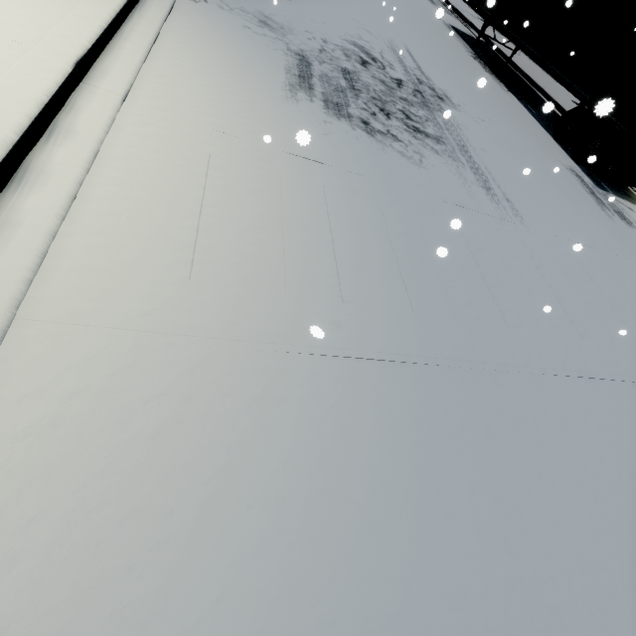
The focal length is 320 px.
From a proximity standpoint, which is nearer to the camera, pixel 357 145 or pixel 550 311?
pixel 550 311

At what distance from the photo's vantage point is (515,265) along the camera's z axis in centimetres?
482

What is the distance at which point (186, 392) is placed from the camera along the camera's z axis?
214cm

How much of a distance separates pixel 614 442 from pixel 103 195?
5.65m

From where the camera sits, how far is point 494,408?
3.07 m

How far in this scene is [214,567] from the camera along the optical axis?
1.70 meters

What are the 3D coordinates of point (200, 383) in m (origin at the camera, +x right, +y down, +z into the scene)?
(-0.82, 0.45, 2.20)

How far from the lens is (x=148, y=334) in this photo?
2.27m

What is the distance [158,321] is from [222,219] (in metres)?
1.31

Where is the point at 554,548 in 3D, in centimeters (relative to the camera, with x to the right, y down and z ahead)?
(184, 179, 247)

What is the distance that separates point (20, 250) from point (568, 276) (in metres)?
6.98

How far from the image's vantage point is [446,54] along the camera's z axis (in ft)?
41.1

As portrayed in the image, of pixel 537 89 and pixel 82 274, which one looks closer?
pixel 82 274

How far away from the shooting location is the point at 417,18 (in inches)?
588

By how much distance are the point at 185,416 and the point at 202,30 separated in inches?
261

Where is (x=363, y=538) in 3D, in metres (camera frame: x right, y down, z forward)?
(0.29, 1.41, 2.04)

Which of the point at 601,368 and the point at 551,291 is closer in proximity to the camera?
the point at 601,368

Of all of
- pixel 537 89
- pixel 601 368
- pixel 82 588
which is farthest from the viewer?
pixel 537 89

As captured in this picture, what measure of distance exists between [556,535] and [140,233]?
166 inches

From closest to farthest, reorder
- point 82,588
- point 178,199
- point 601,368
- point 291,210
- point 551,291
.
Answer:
point 82,588 → point 178,199 → point 291,210 → point 601,368 → point 551,291

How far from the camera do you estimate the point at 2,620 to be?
137 cm

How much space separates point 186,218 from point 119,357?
1486 millimetres

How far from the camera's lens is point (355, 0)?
11852mm
